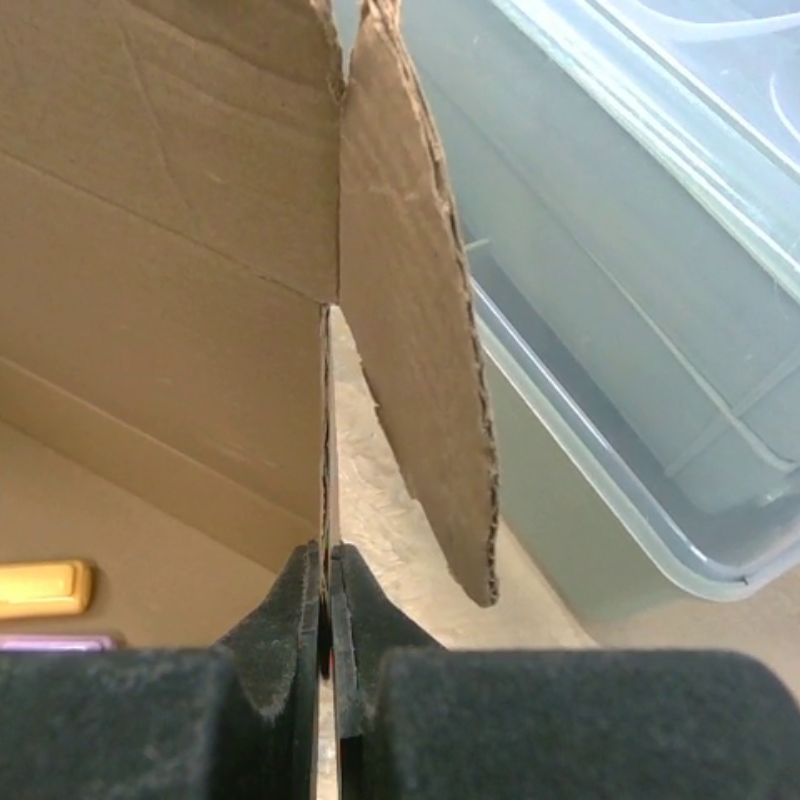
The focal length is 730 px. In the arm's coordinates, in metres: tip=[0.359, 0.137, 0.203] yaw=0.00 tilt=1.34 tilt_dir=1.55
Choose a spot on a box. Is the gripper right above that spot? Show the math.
Box: at (35, 224)
Spot straight below the gripper: (327, 538)
Offset right in the picture ≈ -0.065 m
Offset up in the picture ≈ 0.063 m
Picture right, in the arm's axes = (cos(yaw), sin(yaw)) = (cos(0.00), sin(0.00)) = (1.000, 0.000)
Picture up, in the arm's axes = (-sin(yaw), cos(yaw)) = (0.000, 1.000)
Move = offset right × picture right + offset up × picture up = -0.065 × (1.000, 0.000) + 0.063 × (0.000, 1.000) = (-0.065, 0.063) m
New position = tip + move = (0.359, 0.137) + (-0.065, 0.063) = (0.294, 0.200) m
Distance to move = √((-0.065)² + 0.063²) = 0.091 m
Lined up (within 0.02 m)? 0.091 ≥ 0.02, so no
